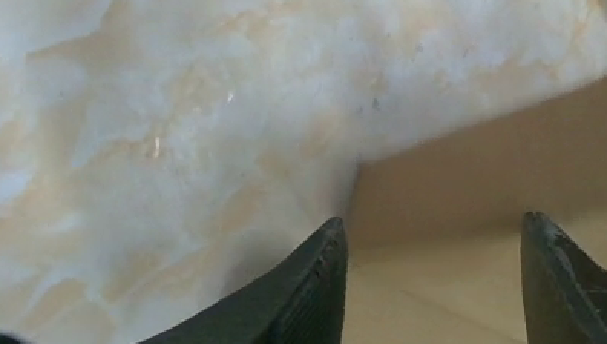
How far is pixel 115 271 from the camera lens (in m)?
0.176

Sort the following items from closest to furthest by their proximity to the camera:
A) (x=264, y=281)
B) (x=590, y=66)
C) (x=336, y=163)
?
(x=264, y=281)
(x=336, y=163)
(x=590, y=66)

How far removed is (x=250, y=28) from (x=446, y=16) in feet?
0.256

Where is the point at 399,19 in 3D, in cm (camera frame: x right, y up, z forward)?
(3.3, 5.2, 22.3)

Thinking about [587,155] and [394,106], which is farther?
[394,106]

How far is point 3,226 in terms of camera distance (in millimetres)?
165

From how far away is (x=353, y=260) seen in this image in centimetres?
20.3

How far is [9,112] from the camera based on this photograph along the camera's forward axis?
0.166 metres

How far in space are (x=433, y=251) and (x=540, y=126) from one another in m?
0.046

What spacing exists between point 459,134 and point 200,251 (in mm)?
76

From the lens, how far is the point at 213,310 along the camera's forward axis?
0.096 metres

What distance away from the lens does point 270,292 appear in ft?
0.331

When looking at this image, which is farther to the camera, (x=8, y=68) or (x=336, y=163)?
(x=336, y=163)

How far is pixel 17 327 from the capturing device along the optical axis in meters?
0.166

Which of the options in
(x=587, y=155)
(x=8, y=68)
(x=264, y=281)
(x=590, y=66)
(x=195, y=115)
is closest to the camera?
(x=264, y=281)

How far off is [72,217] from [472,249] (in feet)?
0.320

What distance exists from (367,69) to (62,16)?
9.0 centimetres

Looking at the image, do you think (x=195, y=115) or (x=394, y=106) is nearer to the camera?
(x=195, y=115)

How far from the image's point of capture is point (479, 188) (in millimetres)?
164

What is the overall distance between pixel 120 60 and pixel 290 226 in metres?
0.065

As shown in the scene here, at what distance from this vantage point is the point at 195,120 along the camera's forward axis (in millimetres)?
187

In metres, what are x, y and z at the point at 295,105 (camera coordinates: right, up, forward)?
(-0.002, 0.020, 0.202)

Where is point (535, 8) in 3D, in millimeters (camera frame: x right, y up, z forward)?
(95, 67, 259)
